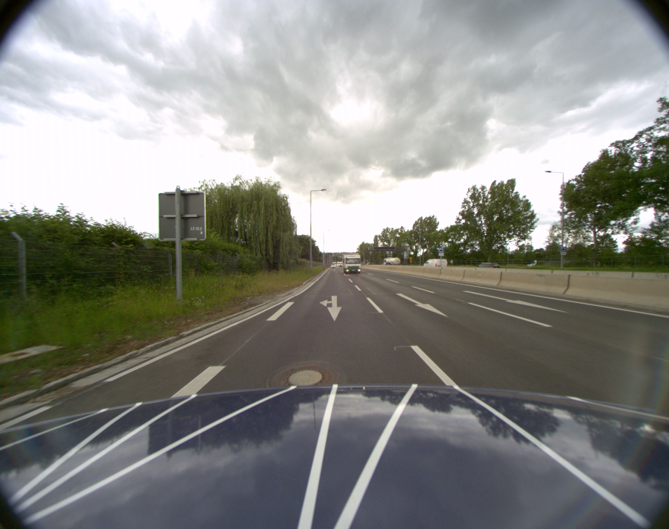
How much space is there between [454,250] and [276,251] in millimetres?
51168

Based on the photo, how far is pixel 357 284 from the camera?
57.2ft

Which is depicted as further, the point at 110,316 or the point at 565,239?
the point at 565,239

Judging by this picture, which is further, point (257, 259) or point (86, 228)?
point (257, 259)

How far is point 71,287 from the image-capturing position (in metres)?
7.02

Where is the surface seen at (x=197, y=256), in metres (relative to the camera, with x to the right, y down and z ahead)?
(-7.66, -0.61, 13.05)

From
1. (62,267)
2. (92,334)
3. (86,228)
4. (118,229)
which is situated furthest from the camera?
(118,229)

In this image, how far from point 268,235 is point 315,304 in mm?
16695

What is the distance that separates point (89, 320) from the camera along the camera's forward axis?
5589 mm

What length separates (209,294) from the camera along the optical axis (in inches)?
389

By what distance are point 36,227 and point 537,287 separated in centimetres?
1705

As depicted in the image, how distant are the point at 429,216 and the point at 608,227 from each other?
148ft

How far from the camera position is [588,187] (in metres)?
17.9

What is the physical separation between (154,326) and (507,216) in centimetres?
5403

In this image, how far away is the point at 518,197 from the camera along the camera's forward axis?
44095 mm

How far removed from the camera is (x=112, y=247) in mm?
8246

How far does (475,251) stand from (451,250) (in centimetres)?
548

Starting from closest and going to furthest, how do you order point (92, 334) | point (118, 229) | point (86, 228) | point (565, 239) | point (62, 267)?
point (92, 334)
point (62, 267)
point (86, 228)
point (118, 229)
point (565, 239)

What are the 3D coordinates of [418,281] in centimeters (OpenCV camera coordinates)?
(617, 109, 1757)

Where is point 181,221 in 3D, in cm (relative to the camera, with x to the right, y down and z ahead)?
(-567, -168, 860)

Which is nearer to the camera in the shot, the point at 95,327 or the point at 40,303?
the point at 95,327

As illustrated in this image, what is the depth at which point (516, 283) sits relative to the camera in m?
11.1

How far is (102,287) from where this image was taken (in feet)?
26.9
